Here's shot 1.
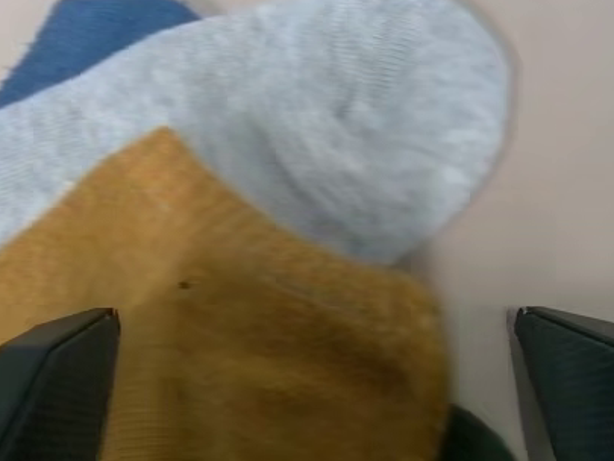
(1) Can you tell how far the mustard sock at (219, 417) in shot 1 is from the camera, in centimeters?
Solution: 9 centimetres or so.
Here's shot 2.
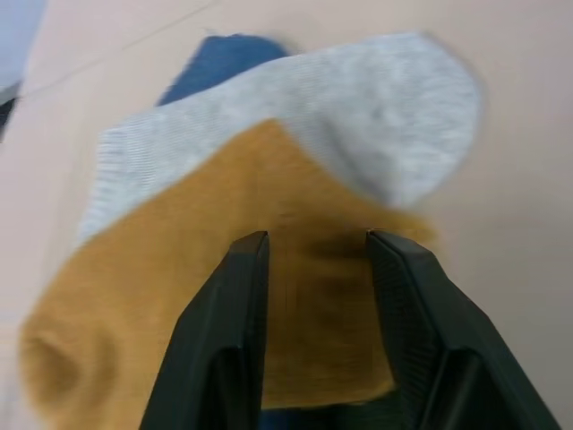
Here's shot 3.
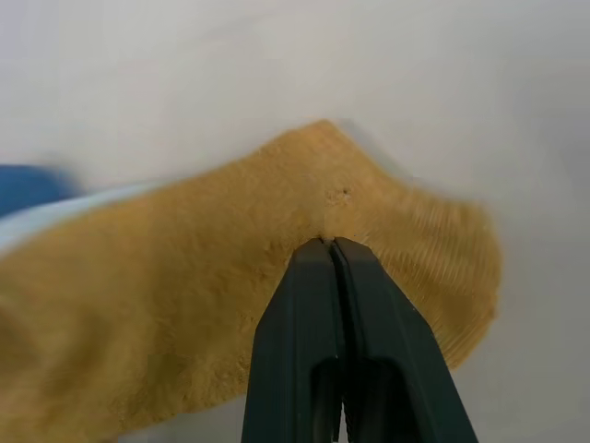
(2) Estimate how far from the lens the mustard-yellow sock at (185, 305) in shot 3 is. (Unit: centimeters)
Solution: About 10 centimetres from the camera.
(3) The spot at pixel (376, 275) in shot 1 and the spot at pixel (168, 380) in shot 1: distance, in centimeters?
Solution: It's about 4 centimetres.
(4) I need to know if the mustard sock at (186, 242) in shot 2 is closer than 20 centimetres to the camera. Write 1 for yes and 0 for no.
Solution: 1
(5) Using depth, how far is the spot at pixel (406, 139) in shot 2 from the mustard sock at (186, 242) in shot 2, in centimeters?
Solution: Estimated: 9 centimetres.
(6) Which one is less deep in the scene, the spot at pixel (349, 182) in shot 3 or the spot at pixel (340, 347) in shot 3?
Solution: Going with the spot at pixel (340, 347) in shot 3.
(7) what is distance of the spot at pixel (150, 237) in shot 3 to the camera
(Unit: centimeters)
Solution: I'd say 11 centimetres.
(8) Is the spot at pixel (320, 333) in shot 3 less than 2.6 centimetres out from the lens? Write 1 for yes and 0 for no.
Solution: 0
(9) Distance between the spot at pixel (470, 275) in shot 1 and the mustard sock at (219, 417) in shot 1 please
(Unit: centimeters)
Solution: ~5 centimetres
